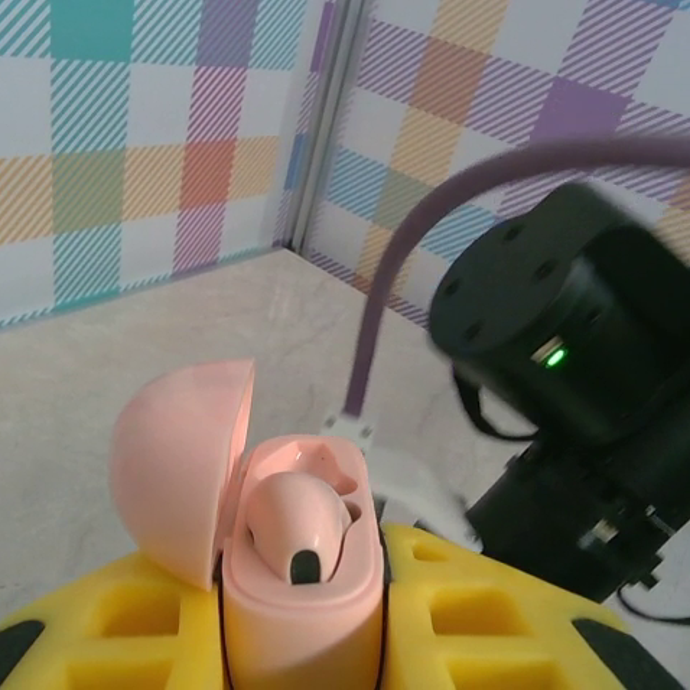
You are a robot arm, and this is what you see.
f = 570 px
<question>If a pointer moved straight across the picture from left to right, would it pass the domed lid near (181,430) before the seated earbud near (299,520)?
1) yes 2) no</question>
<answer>1)</answer>
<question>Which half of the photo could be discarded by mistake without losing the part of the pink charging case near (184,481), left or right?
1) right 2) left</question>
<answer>1)</answer>
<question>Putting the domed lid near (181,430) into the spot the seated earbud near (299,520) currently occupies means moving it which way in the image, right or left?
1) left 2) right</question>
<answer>2)</answer>
